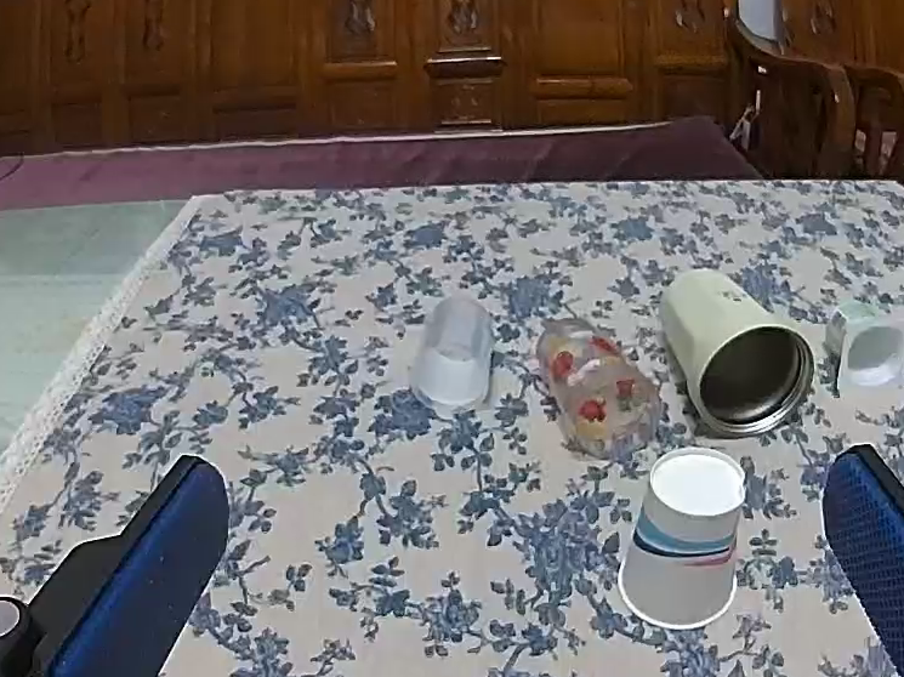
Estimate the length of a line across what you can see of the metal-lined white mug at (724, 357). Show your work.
Actual size: about 13.0 cm
Edges: (662, 310), (795, 411)
Size in pixels = sqrt((795 - 662)^2 + (411 - 310)^2) = 167 px
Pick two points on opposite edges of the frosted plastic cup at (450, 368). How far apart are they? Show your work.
Actual size: about 9.3 cm
Edges: (447, 413), (457, 296)
Size in pixels = sqrt((457 - 447)^2 + (413 - 296)^2) = 117 px
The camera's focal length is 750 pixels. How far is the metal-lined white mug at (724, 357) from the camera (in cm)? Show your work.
Depth = focal length * actual size / size in pixels = 750 * 13.0 / 167 = 58.4 cm
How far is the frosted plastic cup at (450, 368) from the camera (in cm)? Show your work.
Depth = focal length * actual size / size in pixels = 750 * 9.3 / 117 = 59.6 cm
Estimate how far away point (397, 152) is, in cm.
142.9
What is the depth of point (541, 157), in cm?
138.2
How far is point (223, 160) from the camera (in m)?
1.413
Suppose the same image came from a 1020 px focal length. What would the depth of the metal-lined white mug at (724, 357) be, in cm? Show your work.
Depth = focal length * actual size / size in pixels = 1020 * 13.0 / 167 = 79.4 cm
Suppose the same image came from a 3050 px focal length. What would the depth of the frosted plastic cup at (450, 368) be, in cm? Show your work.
Depth = focal length * actual size / size in pixels = 3050 * 9.3 / 117 = 242.4 cm
